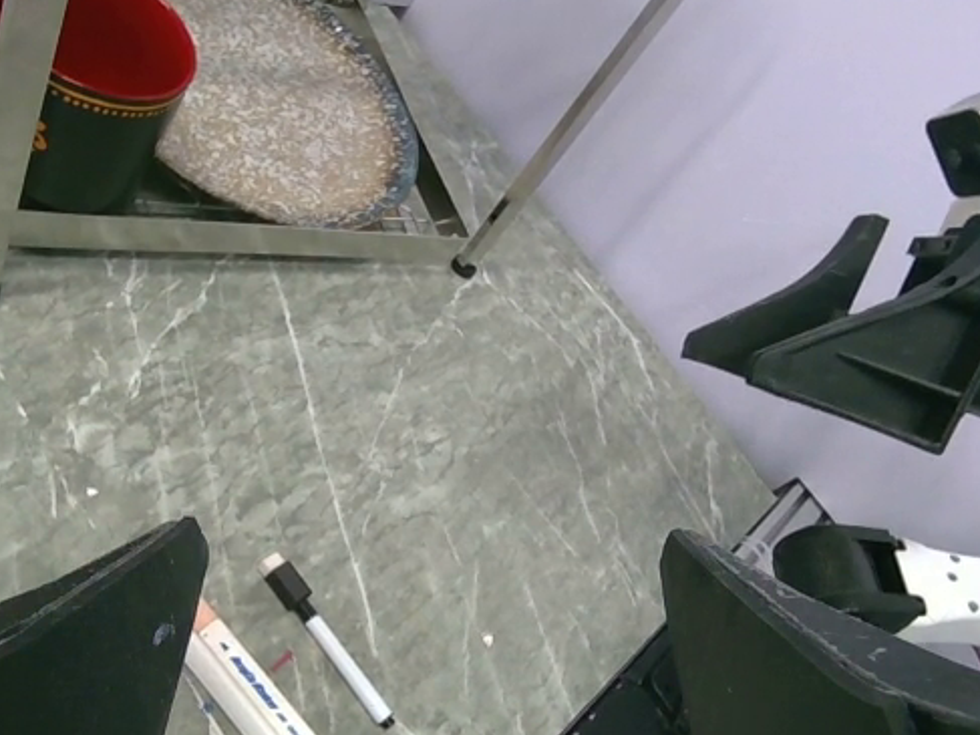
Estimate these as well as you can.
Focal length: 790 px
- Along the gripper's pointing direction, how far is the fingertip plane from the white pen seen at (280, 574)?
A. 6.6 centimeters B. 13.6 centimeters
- B
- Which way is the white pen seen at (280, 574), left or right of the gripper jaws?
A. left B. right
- A
